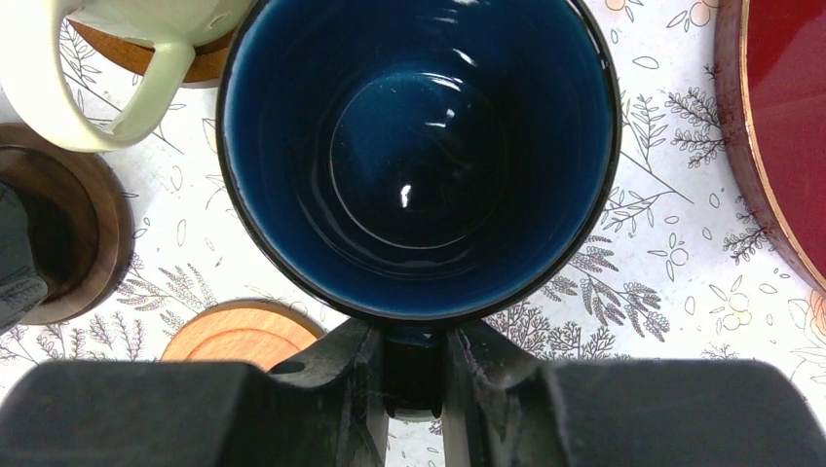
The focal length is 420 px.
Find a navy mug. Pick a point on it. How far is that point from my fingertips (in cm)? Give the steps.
Where the fingertips would meet: pixel (414, 290), depth: about 14.9 cm
Navy mug: pixel (420, 122), depth: about 13.8 cm
Ahead = object depth - fingertip depth = 13.8 - 14.9 = -1.1 cm
Right of the fingertips: about 0.2 cm
Down from the fingertips: about -5.6 cm
Distance = sqrt(ahead^2 + right^2 + down^2) = sqrt((-1.1)^2 + 0.2^2 + (-5.6)^2) = 5.7 cm
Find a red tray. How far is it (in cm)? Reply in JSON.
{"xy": [769, 44], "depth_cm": 17.7}
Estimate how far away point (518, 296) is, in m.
0.095
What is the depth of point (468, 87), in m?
0.133
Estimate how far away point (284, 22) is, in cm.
9.6
